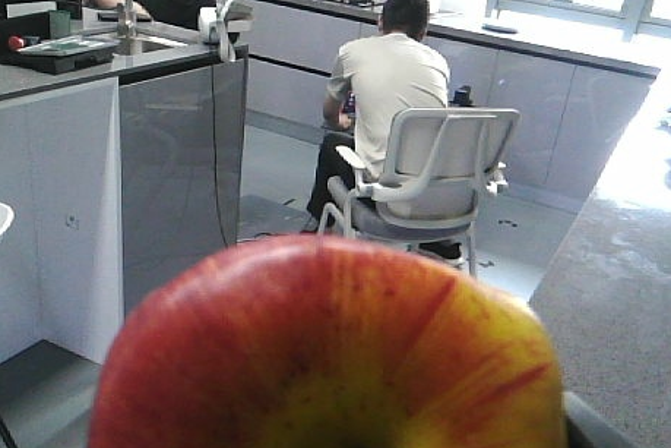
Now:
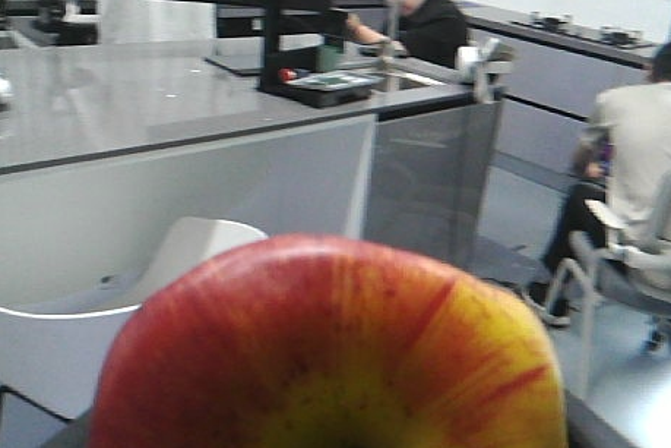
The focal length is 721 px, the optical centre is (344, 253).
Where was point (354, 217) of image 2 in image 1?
[110, 184]
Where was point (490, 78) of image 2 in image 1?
[231, 37]
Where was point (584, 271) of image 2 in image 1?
[341, 212]
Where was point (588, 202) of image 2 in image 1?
[338, 149]
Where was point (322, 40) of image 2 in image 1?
[55, 6]
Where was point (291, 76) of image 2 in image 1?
[22, 44]
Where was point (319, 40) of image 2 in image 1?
[51, 6]
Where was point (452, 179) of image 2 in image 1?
[208, 138]
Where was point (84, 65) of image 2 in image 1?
out of view
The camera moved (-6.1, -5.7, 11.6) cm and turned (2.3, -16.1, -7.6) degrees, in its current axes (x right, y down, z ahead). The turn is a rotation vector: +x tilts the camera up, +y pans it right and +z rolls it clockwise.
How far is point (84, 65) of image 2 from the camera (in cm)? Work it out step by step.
Same point in image 1: out of view, so can't triangulate
Depth by eye ≈ 184.7 cm
